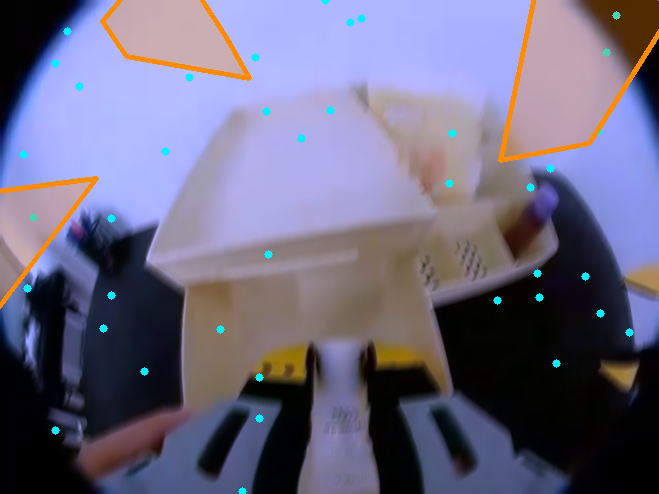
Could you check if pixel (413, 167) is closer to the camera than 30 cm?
yep
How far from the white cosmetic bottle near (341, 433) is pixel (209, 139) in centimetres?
22.6
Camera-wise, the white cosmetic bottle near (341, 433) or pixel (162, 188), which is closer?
white cosmetic bottle near (341, 433)
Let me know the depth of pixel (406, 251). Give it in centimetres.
10.1
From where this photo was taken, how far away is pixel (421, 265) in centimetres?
22.5
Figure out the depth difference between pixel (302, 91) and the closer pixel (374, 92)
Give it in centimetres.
5.0
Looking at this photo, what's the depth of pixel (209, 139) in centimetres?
14.7
